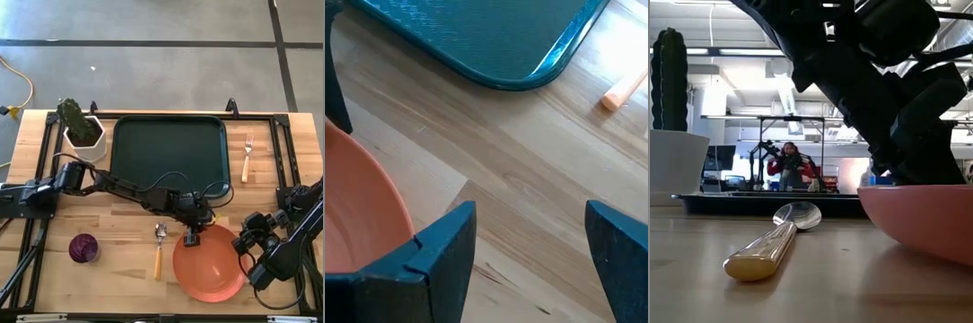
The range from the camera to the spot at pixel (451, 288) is 74 millimetres.
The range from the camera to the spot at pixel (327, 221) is 196 millimetres.
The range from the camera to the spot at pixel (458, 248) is 78 millimetres.
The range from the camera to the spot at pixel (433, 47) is 241 millimetres.
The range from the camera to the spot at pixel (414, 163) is 224 millimetres.
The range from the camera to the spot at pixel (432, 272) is 60 millimetres.
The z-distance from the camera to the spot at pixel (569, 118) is 263 millimetres.
